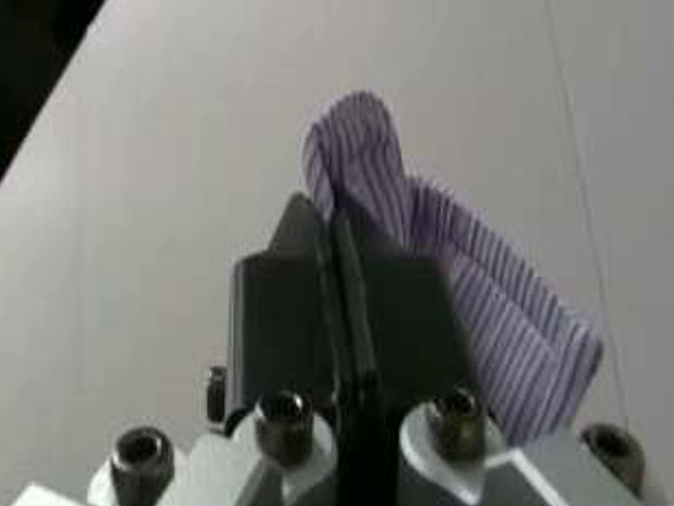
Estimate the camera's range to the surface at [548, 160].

67.3 centimetres

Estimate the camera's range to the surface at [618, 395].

60.0 centimetres

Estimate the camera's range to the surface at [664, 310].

58.2 centimetres

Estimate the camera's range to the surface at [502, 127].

71.3 centimetres

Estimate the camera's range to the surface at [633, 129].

61.6 centimetres

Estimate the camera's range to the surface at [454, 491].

8.9 centimetres

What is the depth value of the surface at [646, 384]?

58.6 centimetres

